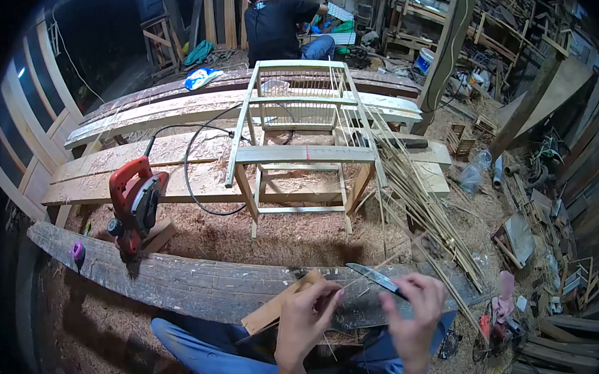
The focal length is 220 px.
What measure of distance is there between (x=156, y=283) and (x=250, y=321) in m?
0.238

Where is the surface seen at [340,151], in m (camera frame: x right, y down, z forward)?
(0.060, -0.054, 0.314)

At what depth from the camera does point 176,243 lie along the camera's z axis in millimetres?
807

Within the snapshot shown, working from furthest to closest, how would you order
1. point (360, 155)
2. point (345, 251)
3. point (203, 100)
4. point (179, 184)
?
point (345, 251)
point (203, 100)
point (179, 184)
point (360, 155)

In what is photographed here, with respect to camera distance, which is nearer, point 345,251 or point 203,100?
point 203,100

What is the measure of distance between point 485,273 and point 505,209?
1309mm

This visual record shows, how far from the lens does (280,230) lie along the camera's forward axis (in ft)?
2.938

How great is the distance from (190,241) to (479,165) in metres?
1.816

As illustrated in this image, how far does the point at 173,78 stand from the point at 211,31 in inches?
35.87

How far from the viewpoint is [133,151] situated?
0.623 meters

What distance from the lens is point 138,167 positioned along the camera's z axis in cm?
45.2

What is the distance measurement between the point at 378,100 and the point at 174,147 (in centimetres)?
75.2

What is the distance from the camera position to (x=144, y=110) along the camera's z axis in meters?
0.769

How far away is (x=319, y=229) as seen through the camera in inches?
36.35

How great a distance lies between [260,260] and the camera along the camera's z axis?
0.818 meters

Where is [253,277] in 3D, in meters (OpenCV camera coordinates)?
(-0.093, 0.179, 0.397)

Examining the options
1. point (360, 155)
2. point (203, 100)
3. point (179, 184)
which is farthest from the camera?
point (203, 100)

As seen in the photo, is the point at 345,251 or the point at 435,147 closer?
the point at 435,147

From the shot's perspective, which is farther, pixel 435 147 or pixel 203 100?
pixel 203 100

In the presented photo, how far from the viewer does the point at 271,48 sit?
1172 mm

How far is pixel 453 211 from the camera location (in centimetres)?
110.4

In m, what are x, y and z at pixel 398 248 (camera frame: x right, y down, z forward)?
(0.493, 0.303, 0.966)

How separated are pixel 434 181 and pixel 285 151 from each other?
1.621ft
